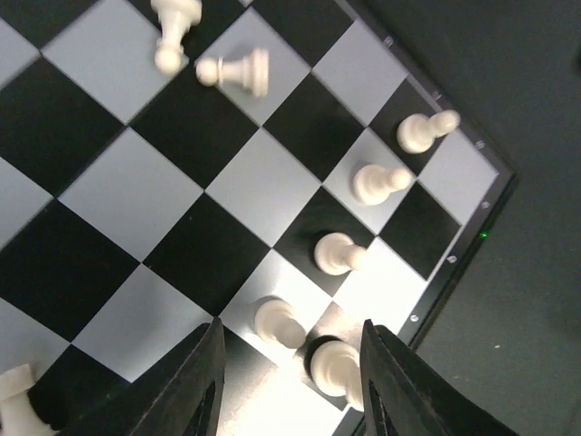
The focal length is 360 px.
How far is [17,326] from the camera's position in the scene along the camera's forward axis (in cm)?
10.4

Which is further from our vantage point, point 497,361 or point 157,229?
point 497,361

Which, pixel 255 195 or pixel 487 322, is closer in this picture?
pixel 255 195

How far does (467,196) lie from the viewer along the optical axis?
0.527ft

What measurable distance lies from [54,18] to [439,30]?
0.167 meters

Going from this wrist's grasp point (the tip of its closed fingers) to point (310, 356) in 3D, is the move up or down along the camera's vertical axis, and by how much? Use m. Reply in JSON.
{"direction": "down", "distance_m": 0.018}

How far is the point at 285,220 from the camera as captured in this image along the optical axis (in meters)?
0.132

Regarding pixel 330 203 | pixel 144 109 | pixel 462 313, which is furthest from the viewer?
pixel 462 313

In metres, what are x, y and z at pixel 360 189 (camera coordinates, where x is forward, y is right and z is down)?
(0.138, 0.027, -0.012)

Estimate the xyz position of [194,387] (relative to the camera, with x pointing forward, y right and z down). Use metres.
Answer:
(0.070, -0.019, 0.033)

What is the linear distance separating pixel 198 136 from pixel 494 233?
15.6 cm

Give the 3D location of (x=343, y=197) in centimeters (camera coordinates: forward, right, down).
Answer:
(14.0, 2.0, -0.9)

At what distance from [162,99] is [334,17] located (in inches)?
3.01

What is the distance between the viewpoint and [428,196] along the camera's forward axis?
0.154 meters

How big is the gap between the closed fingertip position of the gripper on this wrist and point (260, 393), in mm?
45

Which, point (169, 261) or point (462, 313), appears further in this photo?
point (462, 313)

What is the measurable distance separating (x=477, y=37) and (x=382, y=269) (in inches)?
5.41

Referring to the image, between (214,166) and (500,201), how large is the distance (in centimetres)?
13.3

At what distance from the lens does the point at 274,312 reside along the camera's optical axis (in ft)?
0.404

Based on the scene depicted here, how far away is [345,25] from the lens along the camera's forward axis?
14.4 centimetres

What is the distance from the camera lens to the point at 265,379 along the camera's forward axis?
5.04 inches

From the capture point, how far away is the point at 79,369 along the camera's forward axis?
0.359 feet

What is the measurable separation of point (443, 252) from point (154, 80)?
133mm

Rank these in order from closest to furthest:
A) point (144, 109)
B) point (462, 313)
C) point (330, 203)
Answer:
1. point (144, 109)
2. point (330, 203)
3. point (462, 313)

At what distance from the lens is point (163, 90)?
12.0 cm

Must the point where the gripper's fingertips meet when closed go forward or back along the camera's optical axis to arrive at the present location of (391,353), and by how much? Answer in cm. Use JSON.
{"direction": "back", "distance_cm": 2.4}

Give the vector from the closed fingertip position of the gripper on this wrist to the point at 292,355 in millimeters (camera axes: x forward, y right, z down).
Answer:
(36, 0, 17)
